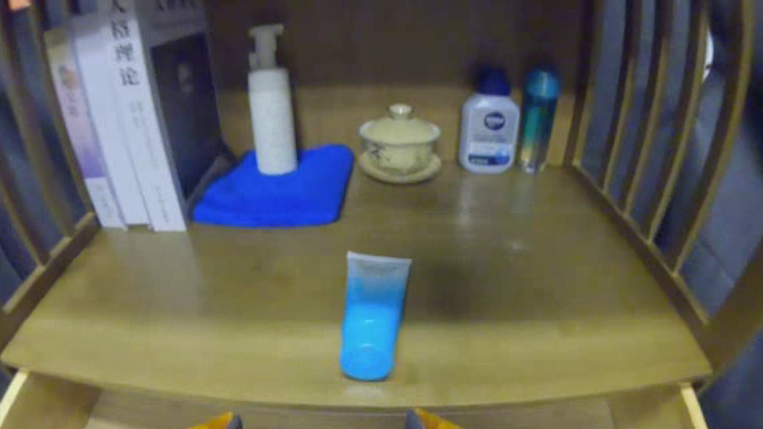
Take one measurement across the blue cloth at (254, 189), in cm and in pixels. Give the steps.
Actual size ≈ 14.0 cm
Opposite edges: (204, 193), (347, 183)
Size in pixels = √((347 - 204)² + (193 - 183)²) = 143 px
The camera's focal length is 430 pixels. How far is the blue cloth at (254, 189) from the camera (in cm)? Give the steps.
Depth = focal length · actual size / size in pixels = 430 · 14.0 / 143 = 42.1 cm
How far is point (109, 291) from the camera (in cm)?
31.2
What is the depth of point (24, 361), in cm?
24.3
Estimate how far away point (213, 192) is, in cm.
39.1
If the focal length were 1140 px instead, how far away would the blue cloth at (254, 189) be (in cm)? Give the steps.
Depth = focal length · actual size / size in pixels = 1140 · 14.0 / 143 = 111.6 cm
